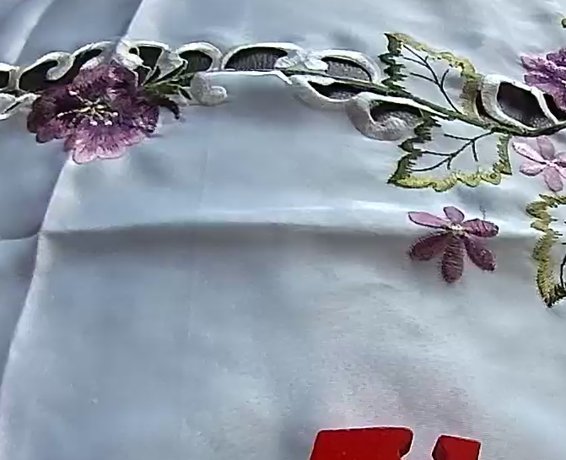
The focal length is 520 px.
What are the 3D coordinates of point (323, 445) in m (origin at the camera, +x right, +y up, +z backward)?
(0.008, -0.048, -0.108)

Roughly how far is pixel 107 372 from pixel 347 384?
2.58 inches

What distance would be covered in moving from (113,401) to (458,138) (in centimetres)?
14.5

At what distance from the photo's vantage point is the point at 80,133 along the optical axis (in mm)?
188

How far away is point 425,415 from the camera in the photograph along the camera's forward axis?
0.403 feet

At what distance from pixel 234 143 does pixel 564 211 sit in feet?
0.39

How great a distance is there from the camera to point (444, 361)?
0.13 meters

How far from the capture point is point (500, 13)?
241 millimetres

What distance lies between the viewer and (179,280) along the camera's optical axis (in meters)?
0.15

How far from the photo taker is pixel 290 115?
0.620ft

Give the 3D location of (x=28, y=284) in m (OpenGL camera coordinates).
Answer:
(-0.081, -0.012, -0.149)

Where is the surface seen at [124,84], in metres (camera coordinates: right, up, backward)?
(-0.067, 0.062, -0.204)

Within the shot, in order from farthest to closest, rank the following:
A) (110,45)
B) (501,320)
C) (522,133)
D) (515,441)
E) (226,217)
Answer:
(110,45), (522,133), (226,217), (501,320), (515,441)

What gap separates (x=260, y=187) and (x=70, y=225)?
6.4 cm

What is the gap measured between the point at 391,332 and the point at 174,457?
6.7cm

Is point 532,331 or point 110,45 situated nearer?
point 532,331

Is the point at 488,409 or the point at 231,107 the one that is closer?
the point at 488,409

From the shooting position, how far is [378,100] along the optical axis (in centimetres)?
19.4

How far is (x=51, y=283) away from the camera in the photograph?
0.490ft

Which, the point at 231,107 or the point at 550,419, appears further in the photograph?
the point at 231,107

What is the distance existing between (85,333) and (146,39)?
0.14 m

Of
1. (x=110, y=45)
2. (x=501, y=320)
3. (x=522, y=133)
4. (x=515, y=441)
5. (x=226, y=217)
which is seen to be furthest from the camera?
(x=110, y=45)

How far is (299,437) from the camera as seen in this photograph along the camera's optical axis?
0.12 metres
